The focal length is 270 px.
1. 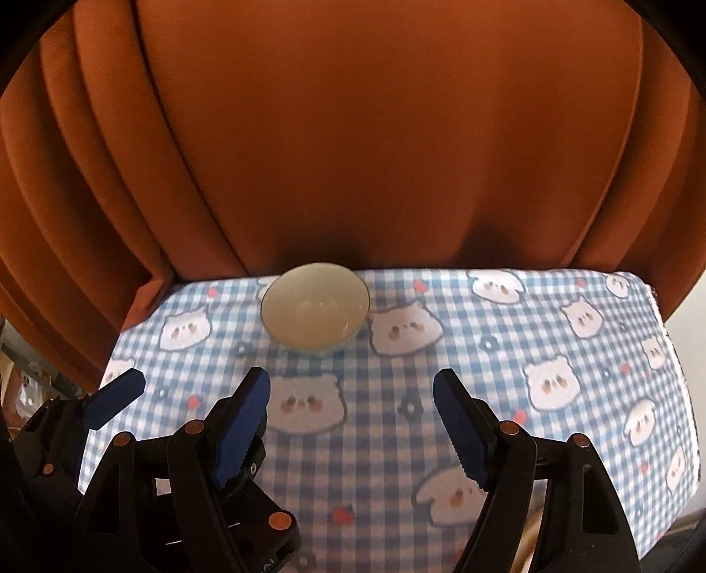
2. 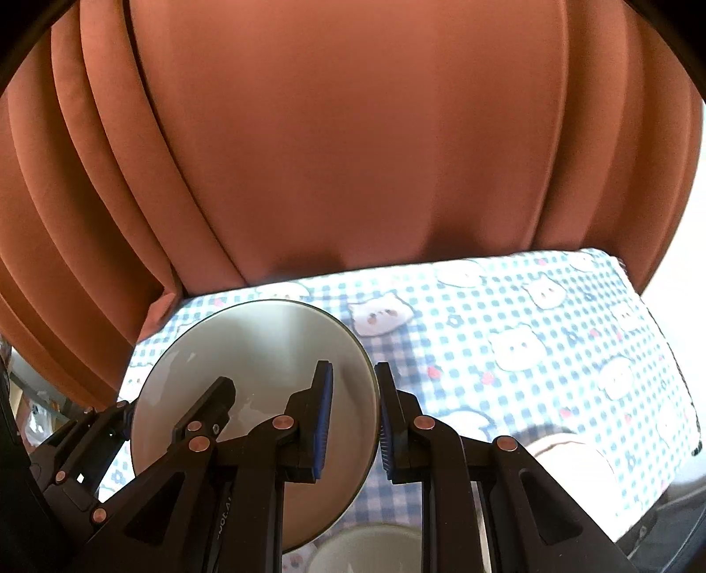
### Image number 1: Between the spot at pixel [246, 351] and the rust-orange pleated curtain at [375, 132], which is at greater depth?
spot at pixel [246, 351]

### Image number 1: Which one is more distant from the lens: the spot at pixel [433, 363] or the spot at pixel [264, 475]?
spot at pixel [433, 363]

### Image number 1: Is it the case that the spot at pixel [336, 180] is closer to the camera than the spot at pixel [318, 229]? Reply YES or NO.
YES.

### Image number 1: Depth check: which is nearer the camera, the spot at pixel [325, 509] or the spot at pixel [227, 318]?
spot at pixel [325, 509]

